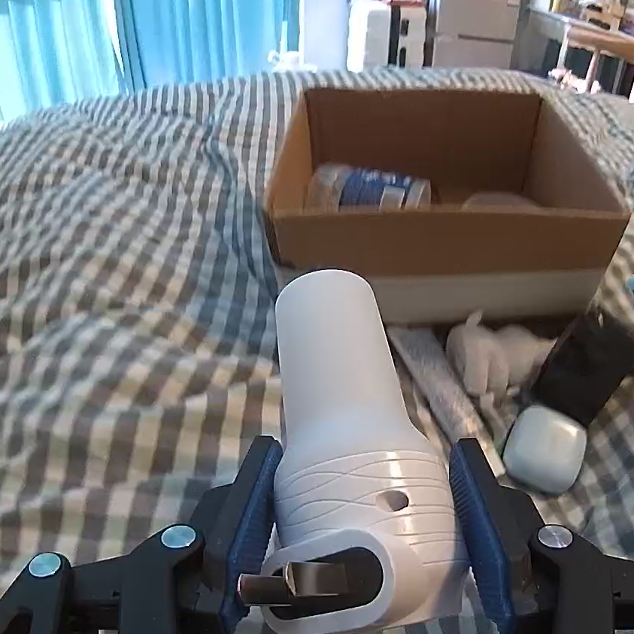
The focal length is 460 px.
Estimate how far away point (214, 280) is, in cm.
32.6
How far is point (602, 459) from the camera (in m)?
0.25
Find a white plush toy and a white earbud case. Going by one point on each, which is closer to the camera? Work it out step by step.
White plush toy: pixel (492, 356), depth ~ 27.9 cm
White earbud case: pixel (544, 446), depth ~ 25.2 cm
Compare the depths: 25.2 < 27.9
Closer: white earbud case
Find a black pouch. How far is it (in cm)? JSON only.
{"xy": [590, 363], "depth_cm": 26.4}
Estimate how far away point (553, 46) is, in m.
1.89
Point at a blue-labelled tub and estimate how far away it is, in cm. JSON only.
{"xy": [371, 188], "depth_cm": 33.3}
